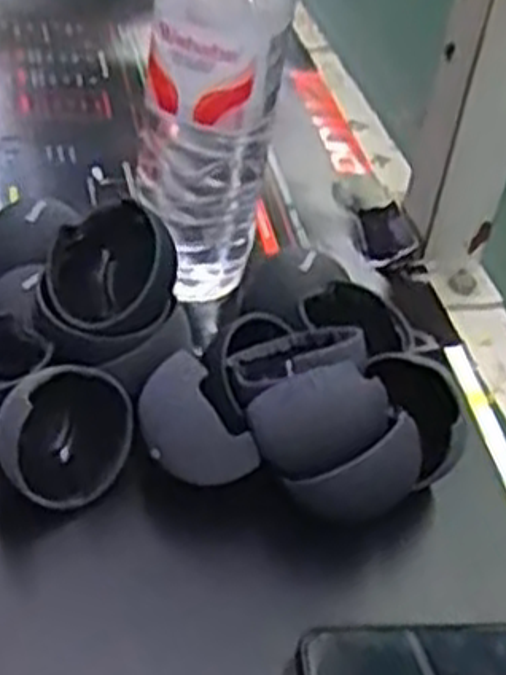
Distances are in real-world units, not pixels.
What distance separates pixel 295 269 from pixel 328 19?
1.873 ft

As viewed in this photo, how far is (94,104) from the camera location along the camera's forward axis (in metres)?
0.773

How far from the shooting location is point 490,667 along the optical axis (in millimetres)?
416

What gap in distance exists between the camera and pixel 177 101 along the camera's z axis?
1.734ft

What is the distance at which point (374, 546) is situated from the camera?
0.487 metres

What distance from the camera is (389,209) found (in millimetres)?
668

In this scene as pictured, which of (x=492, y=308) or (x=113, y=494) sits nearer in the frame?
(x=113, y=494)

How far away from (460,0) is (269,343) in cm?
21.3

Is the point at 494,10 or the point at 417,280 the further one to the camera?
the point at 417,280

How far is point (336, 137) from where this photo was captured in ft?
2.479

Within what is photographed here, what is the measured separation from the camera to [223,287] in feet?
1.978

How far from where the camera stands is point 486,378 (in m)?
0.567

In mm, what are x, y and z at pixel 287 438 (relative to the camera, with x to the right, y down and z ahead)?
(14, 42, 451)

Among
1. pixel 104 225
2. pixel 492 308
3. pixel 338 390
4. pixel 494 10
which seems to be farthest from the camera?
pixel 492 308

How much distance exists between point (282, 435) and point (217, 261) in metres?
0.153

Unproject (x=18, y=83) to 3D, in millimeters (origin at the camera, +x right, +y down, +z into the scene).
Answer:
(-165, -176, 772)

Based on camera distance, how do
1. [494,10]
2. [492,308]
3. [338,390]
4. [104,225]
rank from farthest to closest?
[492,308] > [494,10] > [104,225] > [338,390]

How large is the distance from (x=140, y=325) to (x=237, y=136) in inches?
4.16

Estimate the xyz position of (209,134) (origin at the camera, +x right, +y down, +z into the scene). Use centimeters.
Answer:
(-2.1, -9.4, 52.1)

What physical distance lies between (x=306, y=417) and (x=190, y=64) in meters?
0.179

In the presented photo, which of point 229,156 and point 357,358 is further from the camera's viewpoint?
point 229,156

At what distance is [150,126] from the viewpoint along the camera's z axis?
0.589 metres

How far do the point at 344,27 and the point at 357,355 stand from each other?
69.2cm
